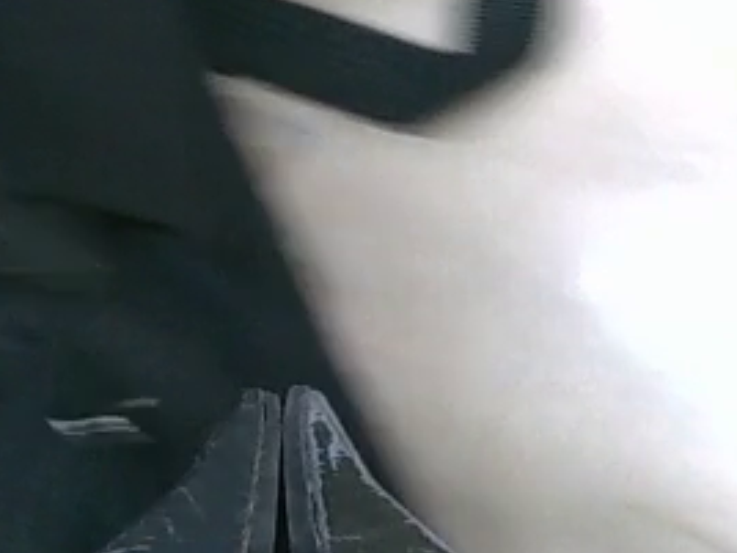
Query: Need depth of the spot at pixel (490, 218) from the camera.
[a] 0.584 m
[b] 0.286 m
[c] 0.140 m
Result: b
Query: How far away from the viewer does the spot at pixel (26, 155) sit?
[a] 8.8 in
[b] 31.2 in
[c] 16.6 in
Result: a
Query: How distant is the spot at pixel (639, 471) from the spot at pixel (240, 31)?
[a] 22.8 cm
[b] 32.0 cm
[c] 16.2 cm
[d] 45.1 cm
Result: c
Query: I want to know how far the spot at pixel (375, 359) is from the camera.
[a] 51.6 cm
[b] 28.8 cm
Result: b
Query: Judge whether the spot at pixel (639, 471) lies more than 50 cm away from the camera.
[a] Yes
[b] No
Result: b
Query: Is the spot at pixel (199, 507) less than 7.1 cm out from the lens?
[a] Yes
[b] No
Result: b
